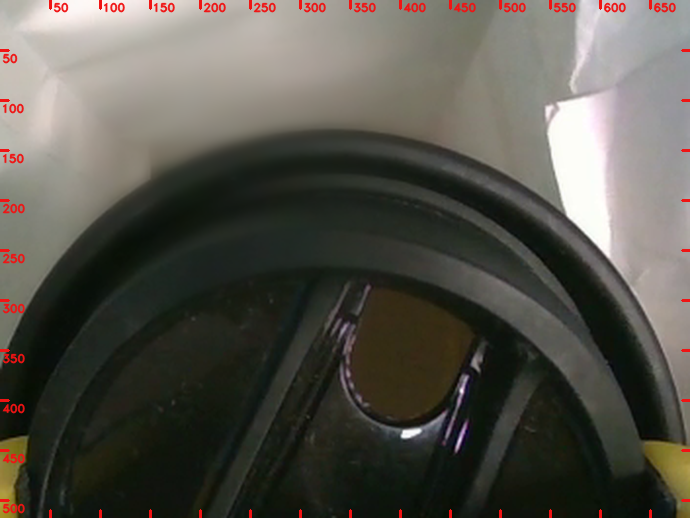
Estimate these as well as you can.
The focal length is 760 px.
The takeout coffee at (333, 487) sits 8.7 cm from the camera.
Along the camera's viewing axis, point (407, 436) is 8.6 cm out.
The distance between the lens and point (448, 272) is 7.9 cm.
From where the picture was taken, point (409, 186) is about 9.2 cm away.
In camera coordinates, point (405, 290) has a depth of 8.1 cm.
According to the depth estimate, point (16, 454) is 8.6 cm from the camera.
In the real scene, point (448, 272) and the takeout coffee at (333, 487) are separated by 2.8 cm, point to point.
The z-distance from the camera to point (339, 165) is 9.0 cm.
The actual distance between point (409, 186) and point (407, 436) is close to 2.9 cm.
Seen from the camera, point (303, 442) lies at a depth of 8.6 cm.
